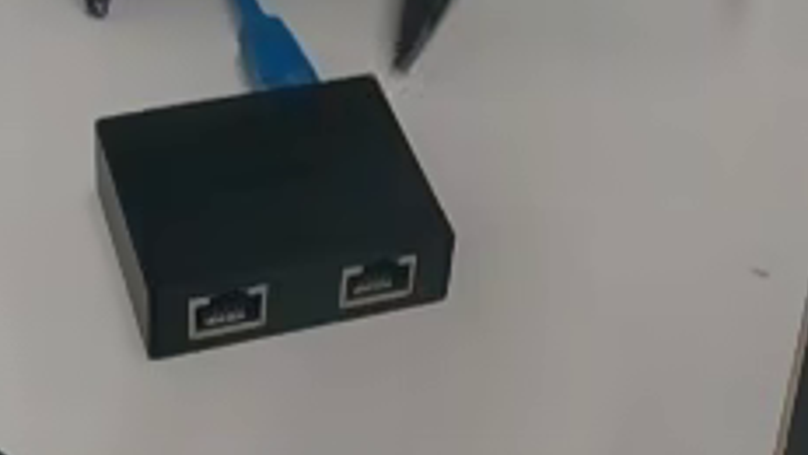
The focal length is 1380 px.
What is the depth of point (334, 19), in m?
0.289
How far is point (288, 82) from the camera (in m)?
0.270
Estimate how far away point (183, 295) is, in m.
0.225
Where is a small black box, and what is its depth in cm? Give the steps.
Position in the image: (278, 211)
Edge pixels: (116, 241), (424, 179)
Size in pixels = √((424 - 116)² + (241 - 179)²) = 314 px
True size ≈ 5.4 cm
Distance from the camera = focal length × true size / size in pixels = 1380 × 5.4 / 314 = 23.7 cm
